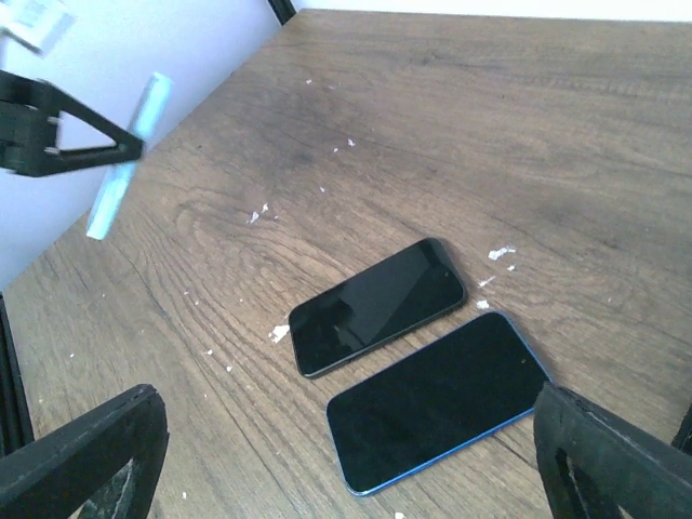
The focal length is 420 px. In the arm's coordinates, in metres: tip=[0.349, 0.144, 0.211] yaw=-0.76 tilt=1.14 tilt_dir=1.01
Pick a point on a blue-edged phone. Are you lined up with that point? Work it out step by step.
Blue-edged phone: at (438, 403)
Spot straight below the gripper: (484, 515)
Offset right in the image ≈ -0.017 m
Offset up in the image ≈ 0.064 m
Image right, in the arm's axes = (cos(yaw), sin(yaw)) = (cos(-0.76), sin(-0.76)) = (0.725, -0.689)
Image up, in the arm's axes = (-sin(yaw), cos(yaw)) = (0.689, 0.725)
Move = offset right * image right + offset up * image up = -0.017 * (0.725, -0.689) + 0.064 * (0.689, 0.725) = (0.032, 0.058) m
Target = tip + move = (0.349, 0.144) + (0.032, 0.058) = (0.381, 0.202) m
Distance to move = sqrt(0.032^2 + 0.058^2) = 0.066 m
Lined up (within 0.02 m)? 0.066 >= 0.02, so no
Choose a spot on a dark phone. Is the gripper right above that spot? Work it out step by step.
Dark phone: at (376, 305)
Spot straight below the gripper: (484, 515)
Offset right in the image ≈ -0.056 m
Offset up in the image ≈ 0.149 m
Image right, in the arm's axes = (cos(yaw), sin(yaw)) = (cos(-0.76), sin(-0.76)) = (0.725, -0.689)
Image up, in the arm's axes = (-sin(yaw), cos(yaw)) = (0.689, 0.725)
Move = offset right * image right + offset up * image up = -0.056 * (0.725, -0.689) + 0.149 * (0.689, 0.725) = (0.062, 0.147) m
Target = tip + move = (0.349, 0.144) + (0.062, 0.147) = (0.411, 0.291) m
Distance to move = sqrt(0.062^2 + 0.147^2) = 0.160 m
Lined up (within 0.02 m)? 0.160 >= 0.02, so no
